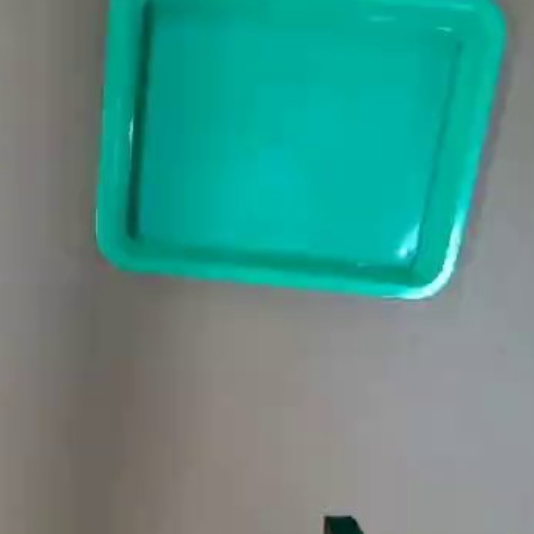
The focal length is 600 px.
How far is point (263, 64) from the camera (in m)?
0.532
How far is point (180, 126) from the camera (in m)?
0.547
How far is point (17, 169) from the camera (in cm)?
56.2
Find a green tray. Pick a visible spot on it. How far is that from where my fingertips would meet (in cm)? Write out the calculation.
Where the fingertips would meet: pixel (153, 520), depth: about 15.6 cm
Green tray: pixel (296, 118), depth: about 54.2 cm
Forward = object depth - fingertip depth = 54.2 - 15.6 = 38.6 cm
Right of the fingertips: about 10.8 cm
Down from the fingertips: about -22.9 cm
Total distance = sqrt(forward^2 + right^2 + down^2) = sqrt(38.6^2 + 10.8^2 + (-22.9)^2) = 46.2 cm
